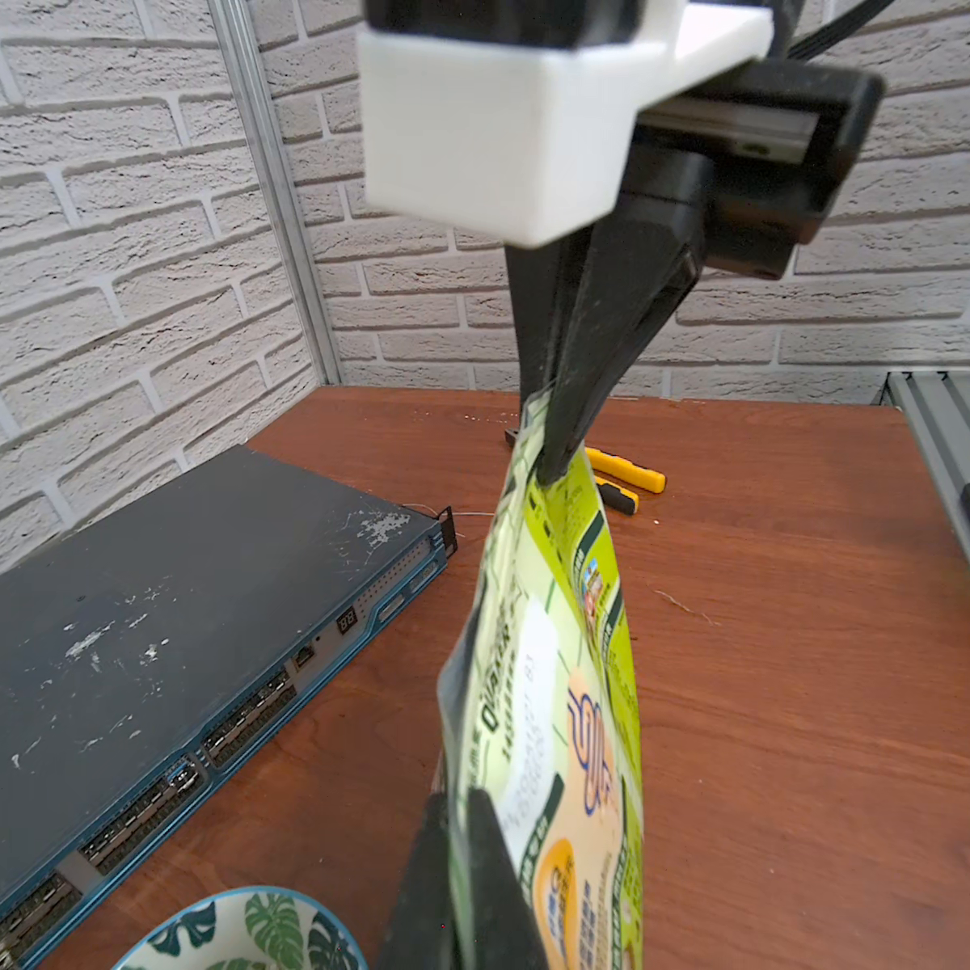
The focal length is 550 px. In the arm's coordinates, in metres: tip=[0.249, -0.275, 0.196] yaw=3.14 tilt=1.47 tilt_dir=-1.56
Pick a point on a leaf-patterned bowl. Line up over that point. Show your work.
Leaf-patterned bowl: pixel (260, 927)
Spot straight below the gripper: (463, 808)
Offset right in the image: about -0.108 m
Offset up in the image: about 0.046 m, ignoring height (the point only appears below the landing spot because of the viewpoint)
Image right, in the arm's axes = (cos(yaw), sin(yaw)) = (cos(3.14), sin(3.14)) = (-1.000, 0.002)
Image up, in the arm's axes = (-sin(yaw), cos(yaw)) = (-0.002, -1.000)
Move = offset right * image right + offset up * image up = -0.108 * (-1.000, 0.002) + 0.046 * (-0.002, -1.000) = (0.108, -0.046) m
Target = tip + move = (0.249, -0.275) + (0.108, -0.046) = (0.357, -0.321) m
Distance to move = sqrt(0.108^2 + (-0.046)^2) = 0.117 m
Lined up before moving (within 0.02 m)? 0.117 >= 0.02, so no
